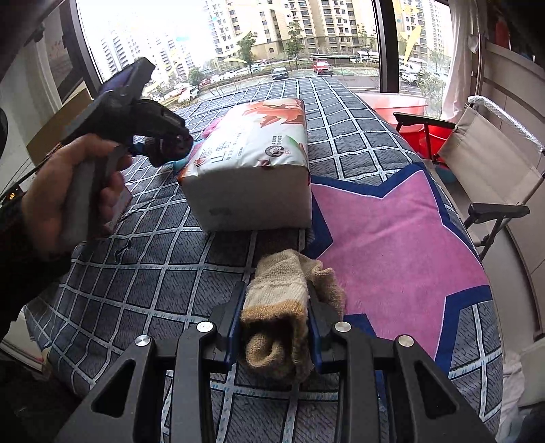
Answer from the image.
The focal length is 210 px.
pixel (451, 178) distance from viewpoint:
57 cm
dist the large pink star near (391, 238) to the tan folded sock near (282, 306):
10 cm
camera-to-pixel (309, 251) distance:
15 cm
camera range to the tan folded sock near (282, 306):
9 cm
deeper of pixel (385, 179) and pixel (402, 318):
Pixel (385, 179)
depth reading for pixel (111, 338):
13 cm
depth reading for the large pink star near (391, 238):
13 cm
